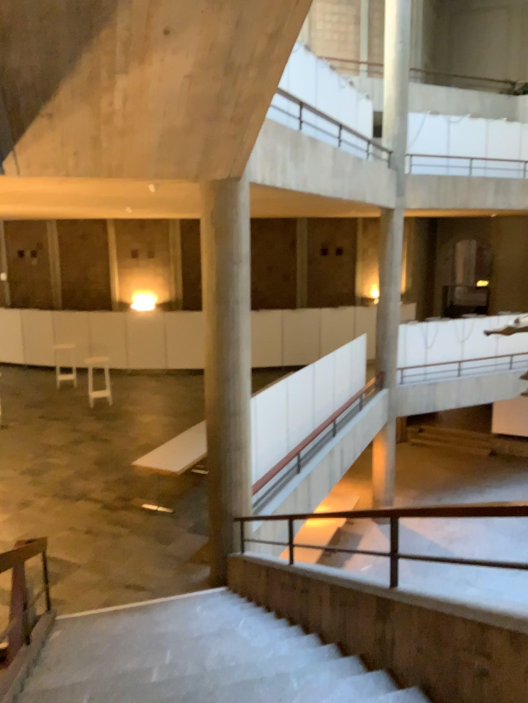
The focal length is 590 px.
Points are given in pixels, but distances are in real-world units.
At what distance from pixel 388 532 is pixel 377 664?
0.69 metres

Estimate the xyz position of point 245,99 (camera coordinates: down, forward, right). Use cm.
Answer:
(-200, 480, -15)

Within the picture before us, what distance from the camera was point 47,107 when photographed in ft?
15.5

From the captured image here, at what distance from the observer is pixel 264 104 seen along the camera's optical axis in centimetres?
488

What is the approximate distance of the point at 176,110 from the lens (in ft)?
15.8

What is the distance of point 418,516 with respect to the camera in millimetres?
2566

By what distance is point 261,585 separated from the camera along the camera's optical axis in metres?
4.85

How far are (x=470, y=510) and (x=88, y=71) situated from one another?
407 cm

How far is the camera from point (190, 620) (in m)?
4.53

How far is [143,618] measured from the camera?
478cm

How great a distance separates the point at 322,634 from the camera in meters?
3.78

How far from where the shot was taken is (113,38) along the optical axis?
4199mm

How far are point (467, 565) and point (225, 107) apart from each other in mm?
3854

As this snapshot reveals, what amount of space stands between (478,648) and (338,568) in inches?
67.4

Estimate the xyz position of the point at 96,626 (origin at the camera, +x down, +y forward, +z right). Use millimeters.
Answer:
(2243, 4672, -1322)

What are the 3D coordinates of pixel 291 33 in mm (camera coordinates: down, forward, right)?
(-2391, 4523, 220)
